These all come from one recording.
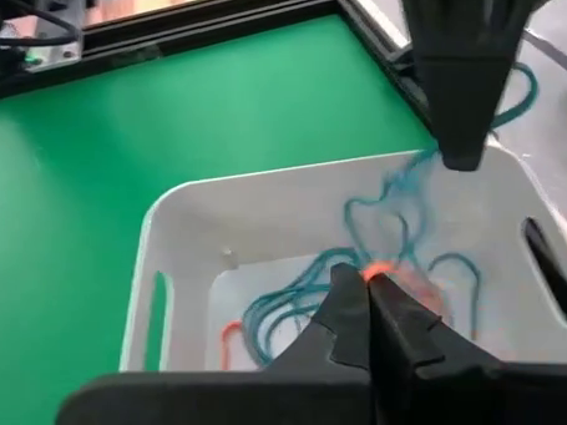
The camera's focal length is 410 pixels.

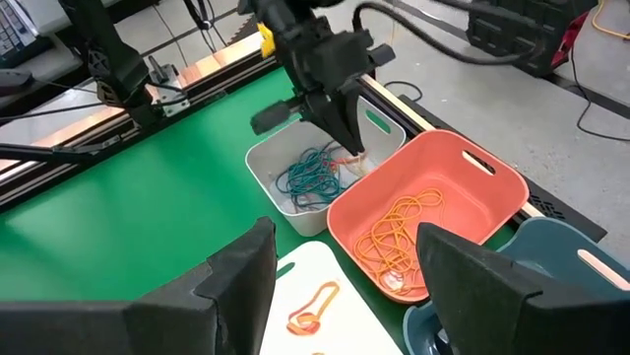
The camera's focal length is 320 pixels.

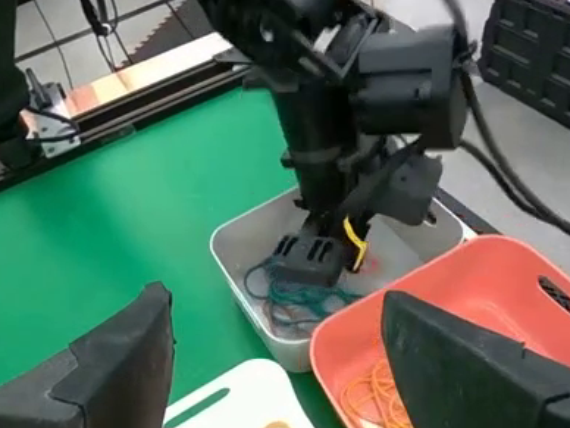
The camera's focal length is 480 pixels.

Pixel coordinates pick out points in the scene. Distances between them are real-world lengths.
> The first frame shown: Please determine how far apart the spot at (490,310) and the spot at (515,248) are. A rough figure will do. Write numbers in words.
forty millimetres
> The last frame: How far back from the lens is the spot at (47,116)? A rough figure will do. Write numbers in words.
six hundred sixty-eight millimetres
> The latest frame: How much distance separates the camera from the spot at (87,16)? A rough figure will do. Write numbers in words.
one thousand three hundred one millimetres
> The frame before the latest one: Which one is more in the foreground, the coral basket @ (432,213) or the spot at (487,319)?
the spot at (487,319)
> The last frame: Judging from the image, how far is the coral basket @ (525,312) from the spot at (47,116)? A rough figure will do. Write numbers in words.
six hundred forty-five millimetres
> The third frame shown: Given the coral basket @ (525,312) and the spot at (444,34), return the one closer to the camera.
the spot at (444,34)
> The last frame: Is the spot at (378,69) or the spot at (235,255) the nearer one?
the spot at (378,69)
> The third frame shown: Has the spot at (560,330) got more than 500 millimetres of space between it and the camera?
no
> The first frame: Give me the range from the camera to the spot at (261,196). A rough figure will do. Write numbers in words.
two hundred forty-three millimetres
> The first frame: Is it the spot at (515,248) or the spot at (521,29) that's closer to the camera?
the spot at (521,29)
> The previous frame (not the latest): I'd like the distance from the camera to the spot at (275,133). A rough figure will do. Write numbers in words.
four hundred eighty-eight millimetres
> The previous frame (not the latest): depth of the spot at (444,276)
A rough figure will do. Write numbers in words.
eighty-seven millimetres
